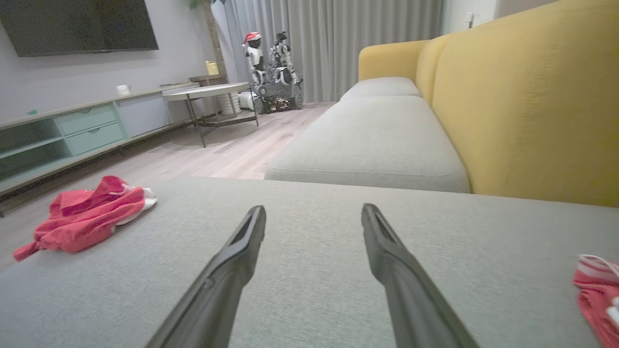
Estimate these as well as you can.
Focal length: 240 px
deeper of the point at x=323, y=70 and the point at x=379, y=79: the point at x=323, y=70
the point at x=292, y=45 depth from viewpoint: 3.5 meters
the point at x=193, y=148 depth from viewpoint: 2.2 meters
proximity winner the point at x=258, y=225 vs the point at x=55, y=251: the point at x=258, y=225
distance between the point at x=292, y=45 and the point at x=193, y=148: 2.4 meters
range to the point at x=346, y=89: 3.6 meters
